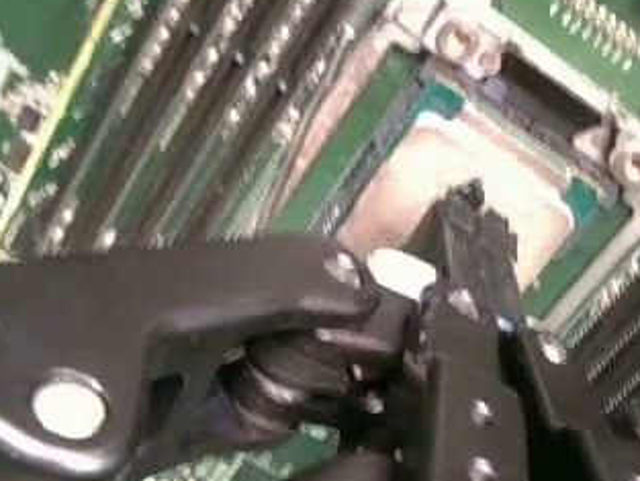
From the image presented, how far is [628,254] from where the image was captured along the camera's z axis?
18.1 cm

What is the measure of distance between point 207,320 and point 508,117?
0.318 ft

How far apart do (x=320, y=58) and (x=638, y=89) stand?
67 millimetres

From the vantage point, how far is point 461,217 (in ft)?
0.510

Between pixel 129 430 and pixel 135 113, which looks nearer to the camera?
pixel 129 430

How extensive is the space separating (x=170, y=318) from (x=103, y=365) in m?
0.013

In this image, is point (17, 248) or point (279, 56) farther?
point (17, 248)

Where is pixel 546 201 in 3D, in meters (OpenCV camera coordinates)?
(0.048, -0.008, 0.169)

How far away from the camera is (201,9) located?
0.166m

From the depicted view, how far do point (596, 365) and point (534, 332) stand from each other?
75 mm

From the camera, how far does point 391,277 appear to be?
0.138m

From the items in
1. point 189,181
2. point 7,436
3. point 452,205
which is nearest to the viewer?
point 7,436

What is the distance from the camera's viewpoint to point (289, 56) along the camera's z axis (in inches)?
6.67

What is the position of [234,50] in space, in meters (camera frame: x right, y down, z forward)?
(-0.017, -0.038, 0.169)

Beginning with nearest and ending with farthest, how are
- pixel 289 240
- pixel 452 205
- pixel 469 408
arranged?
pixel 469 408, pixel 289 240, pixel 452 205

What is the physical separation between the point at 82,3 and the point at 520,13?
8.8 centimetres

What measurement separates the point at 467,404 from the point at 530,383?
0.025 meters

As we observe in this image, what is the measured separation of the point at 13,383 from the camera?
70mm

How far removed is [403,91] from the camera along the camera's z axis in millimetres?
169

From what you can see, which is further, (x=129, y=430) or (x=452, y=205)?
(x=452, y=205)

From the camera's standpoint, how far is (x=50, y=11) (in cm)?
17.2

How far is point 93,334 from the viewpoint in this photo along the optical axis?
0.264 ft

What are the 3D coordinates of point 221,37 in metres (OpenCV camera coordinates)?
(-0.019, -0.041, 0.169)
